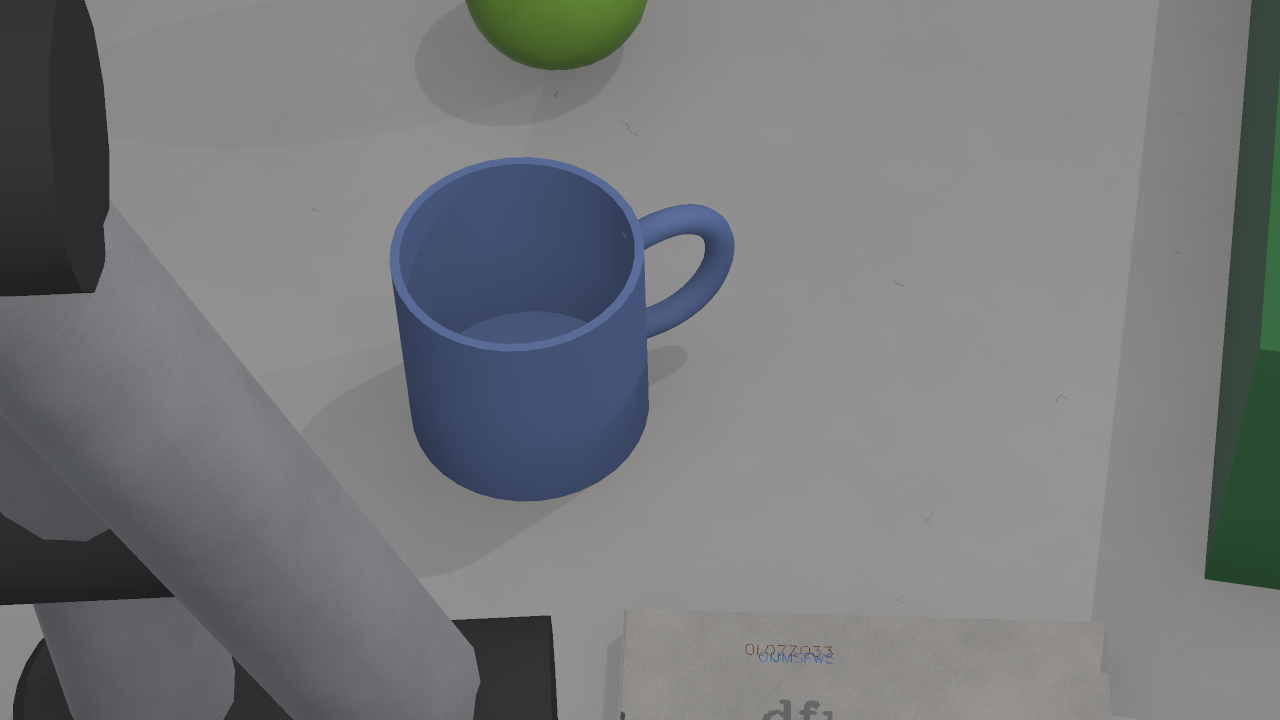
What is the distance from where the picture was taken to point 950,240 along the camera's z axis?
1007 millimetres

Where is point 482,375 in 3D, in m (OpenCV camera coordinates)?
(-0.049, 0.005, 0.890)

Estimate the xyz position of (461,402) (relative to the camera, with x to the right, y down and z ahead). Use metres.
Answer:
(-0.057, 0.014, 0.906)

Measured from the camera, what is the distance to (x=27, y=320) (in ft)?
1.978

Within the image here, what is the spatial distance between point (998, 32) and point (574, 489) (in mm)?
263

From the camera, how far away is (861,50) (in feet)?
3.499

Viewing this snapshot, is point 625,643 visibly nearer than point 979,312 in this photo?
Yes

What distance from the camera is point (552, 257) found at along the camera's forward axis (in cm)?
96.2

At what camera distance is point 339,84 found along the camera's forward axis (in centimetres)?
106.1

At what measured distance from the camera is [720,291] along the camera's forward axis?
995 millimetres

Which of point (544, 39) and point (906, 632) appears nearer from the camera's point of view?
point (906, 632)

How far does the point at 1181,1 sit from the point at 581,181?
0.284m

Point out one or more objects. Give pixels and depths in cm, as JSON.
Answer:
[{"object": "mug", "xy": [528, 286], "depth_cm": 97.5}]

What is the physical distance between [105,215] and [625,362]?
31.9cm

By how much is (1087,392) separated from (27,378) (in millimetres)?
450

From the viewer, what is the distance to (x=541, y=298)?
3.217ft

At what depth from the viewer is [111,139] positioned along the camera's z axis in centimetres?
104.7

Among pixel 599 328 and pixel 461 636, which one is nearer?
pixel 461 636
